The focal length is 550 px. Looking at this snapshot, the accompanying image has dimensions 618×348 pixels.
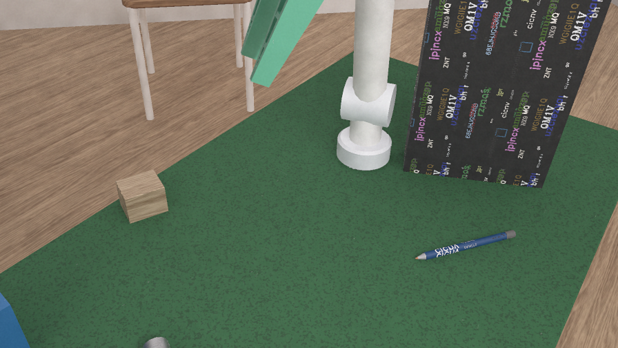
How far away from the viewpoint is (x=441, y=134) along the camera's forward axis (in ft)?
2.558

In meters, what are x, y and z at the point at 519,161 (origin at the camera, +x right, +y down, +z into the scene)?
(0.299, -0.018, 0.785)

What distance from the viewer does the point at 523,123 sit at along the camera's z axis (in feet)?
2.454

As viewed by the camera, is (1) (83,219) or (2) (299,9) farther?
(1) (83,219)

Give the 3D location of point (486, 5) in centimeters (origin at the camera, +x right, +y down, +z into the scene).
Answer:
(21.4, -20.2, 66.3)

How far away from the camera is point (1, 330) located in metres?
0.513

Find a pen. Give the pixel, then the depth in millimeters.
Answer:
(467,245), 696 millimeters

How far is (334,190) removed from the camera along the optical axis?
0.788 m

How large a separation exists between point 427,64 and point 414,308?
1.027 feet

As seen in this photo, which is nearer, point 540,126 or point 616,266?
point 540,126

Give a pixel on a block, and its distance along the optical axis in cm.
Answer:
(142, 196), 70.8 cm

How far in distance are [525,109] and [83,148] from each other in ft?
5.237

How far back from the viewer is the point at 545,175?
79.1 centimetres

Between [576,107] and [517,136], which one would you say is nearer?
[517,136]

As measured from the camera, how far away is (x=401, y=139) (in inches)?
35.35

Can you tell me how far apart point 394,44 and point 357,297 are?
2.212 meters

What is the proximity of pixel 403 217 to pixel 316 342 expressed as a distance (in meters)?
0.235

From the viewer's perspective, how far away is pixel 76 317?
0.601m

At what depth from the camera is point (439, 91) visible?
74.0 cm
